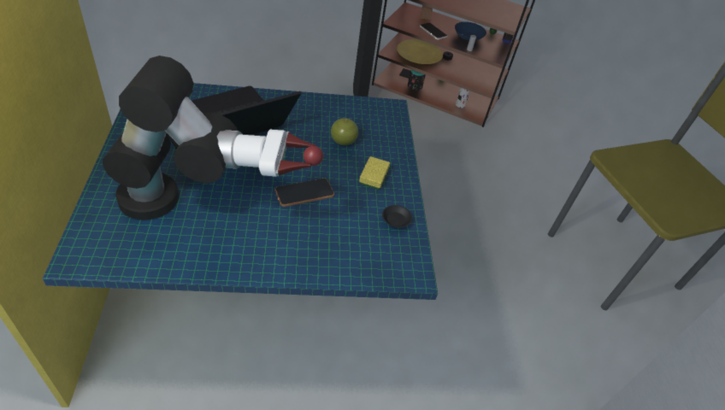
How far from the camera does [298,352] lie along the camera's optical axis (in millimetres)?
1785

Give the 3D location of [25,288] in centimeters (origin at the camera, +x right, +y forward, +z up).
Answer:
(-81.2, 128.2, -20.1)

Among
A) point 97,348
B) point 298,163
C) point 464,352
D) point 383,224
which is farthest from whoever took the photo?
point 464,352

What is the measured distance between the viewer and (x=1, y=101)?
1.138 metres

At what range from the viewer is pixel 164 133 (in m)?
1.145

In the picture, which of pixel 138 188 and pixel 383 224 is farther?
pixel 383 224

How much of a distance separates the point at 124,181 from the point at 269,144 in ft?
1.152

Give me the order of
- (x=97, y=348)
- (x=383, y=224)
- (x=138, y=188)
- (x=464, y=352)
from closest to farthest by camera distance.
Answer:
(x=138, y=188), (x=383, y=224), (x=97, y=348), (x=464, y=352)

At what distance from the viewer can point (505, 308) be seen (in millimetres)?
2011

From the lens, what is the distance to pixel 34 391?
159.4 centimetres

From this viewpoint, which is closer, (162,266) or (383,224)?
(162,266)

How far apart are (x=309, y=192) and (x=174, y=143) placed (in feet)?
1.327

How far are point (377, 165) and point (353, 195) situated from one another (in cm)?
11.8

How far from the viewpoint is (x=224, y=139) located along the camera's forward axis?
1.131m

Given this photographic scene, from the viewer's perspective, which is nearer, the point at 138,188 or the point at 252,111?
the point at 138,188

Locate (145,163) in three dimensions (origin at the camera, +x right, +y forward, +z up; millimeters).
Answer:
(-470, 1156, 90)

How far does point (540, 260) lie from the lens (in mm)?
2198

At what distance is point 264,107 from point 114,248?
0.500m

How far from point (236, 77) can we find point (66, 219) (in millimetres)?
1537

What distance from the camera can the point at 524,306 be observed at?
203.0 cm

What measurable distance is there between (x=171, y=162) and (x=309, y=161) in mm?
492

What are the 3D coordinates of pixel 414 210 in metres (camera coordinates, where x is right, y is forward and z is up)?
(0.137, 1.406, -0.015)

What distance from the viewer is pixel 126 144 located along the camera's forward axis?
1145 mm
